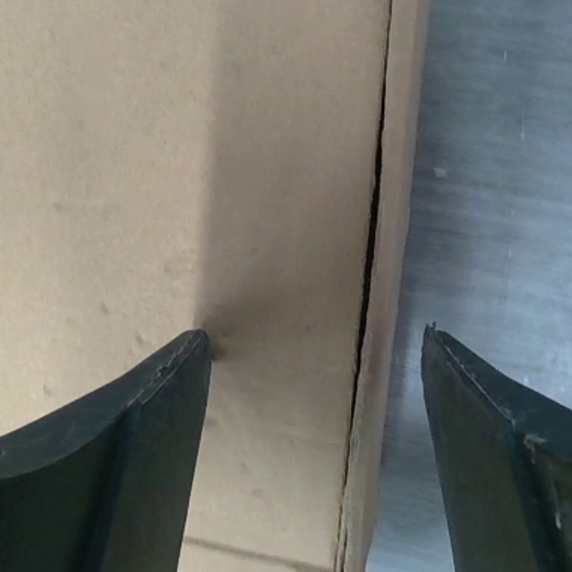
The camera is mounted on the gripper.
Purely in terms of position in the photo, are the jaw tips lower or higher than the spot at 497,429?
higher
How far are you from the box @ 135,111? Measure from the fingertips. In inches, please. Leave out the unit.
2.9
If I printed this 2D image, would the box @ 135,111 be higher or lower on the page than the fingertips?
higher
